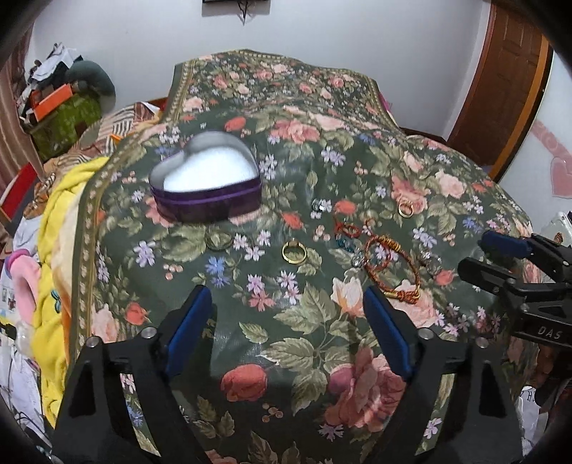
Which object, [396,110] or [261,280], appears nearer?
[261,280]

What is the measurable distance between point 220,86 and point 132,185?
457mm

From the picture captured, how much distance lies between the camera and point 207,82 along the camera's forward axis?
46.7 centimetres

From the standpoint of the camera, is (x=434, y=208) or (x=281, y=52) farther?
(x=281, y=52)

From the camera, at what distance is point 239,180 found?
171 millimetres

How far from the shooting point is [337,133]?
258mm

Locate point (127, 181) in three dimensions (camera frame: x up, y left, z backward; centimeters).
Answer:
(5.1, 17.0, -18.5)

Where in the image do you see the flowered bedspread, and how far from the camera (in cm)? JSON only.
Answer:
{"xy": [286, 342], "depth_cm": 12.1}

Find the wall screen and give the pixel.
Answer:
(235,3)

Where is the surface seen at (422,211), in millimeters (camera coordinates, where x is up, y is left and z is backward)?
(21, -155, -216)

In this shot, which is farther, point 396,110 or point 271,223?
point 396,110

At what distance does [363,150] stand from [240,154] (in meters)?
0.149

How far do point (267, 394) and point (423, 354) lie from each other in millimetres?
88

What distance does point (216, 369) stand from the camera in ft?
0.339

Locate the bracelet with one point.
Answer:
(391, 268)

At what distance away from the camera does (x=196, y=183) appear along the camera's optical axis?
0.170 metres

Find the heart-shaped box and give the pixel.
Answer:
(205,186)

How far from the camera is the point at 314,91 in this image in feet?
1.845

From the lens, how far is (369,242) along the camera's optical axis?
17.5 centimetres

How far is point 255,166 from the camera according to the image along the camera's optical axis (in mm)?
173

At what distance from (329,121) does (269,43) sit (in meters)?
1.255
